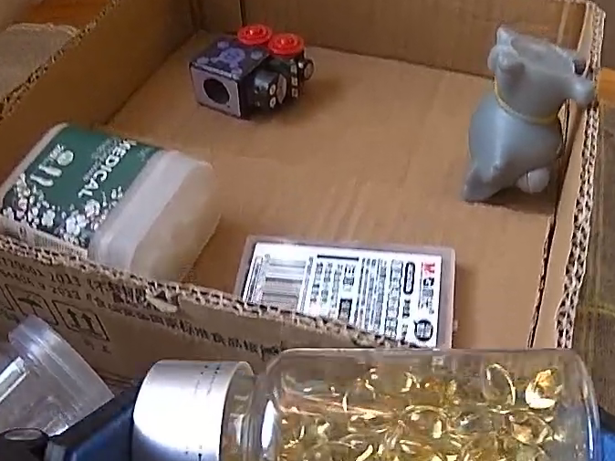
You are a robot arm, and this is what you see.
Is the dark cube toy wider than a width of 4cm? Yes or no? yes
Given that the dark cube toy won't move, must the box at (65, 293) go left or right to reach it? right
The dark cube toy stays where it is. Does the green-labelled container at (101, 193) need to move up or down in the image to get there? up
From the camera's point of view, does the box at (65, 293) need to move closer or farther to get to the dark cube toy? farther
When the green-labelled container at (101, 193) is moved to the flat labelled case at (352, 284), does it go right or left in the photo? right
Going by the picture alone, is the flat labelled case at (352, 284) up or down from the green-labelled container at (101, 193)? One word. down
Looking at the picture, is the box at (65, 293) down or up from the green-labelled container at (101, 193)? Just say which. down
